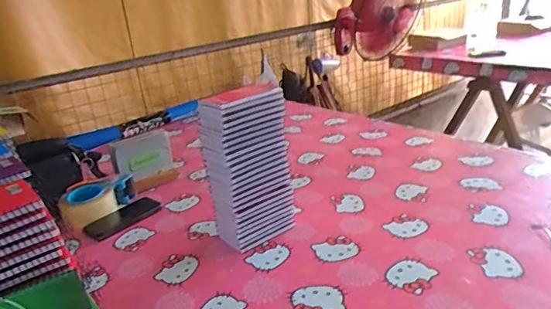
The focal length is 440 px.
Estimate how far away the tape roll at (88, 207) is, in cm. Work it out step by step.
Edge pixels: (60, 216), (114, 185)
Actual size ≈ 14.3 cm
Apparent size = √((114 - 60)² + (216 - 185)²) = 62 px
Depth = focal length · actual size / apparent size = 440 · 14.3 / 62 = 101.5 cm
